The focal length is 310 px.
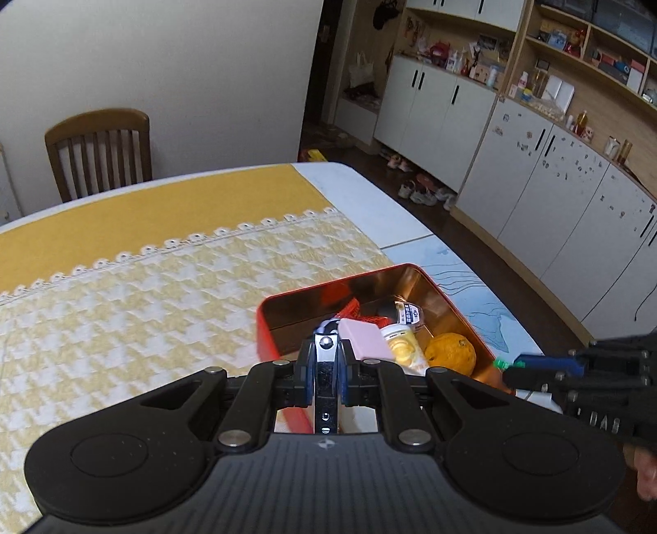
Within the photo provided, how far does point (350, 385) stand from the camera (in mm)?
101

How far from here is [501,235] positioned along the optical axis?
176.7 centimetres

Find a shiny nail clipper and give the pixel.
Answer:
(325, 386)

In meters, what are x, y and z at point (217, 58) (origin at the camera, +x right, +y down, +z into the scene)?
(-0.395, -0.783, 0.867)

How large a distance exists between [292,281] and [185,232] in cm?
16.8

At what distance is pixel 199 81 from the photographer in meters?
0.895

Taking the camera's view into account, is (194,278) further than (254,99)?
No

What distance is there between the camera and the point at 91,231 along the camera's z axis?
1.165ft

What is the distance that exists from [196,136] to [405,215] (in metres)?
0.939

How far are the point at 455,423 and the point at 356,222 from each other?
0.427 m

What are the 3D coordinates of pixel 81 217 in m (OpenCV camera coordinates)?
(-0.391, -0.091, 0.372)

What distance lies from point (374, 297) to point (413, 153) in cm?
220.8

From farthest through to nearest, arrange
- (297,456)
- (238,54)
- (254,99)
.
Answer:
1. (254,99)
2. (238,54)
3. (297,456)

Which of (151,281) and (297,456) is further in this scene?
(151,281)

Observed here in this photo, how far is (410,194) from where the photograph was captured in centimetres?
211.6

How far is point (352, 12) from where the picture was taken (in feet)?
6.762

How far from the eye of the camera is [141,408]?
6.3cm

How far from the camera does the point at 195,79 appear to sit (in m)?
0.884
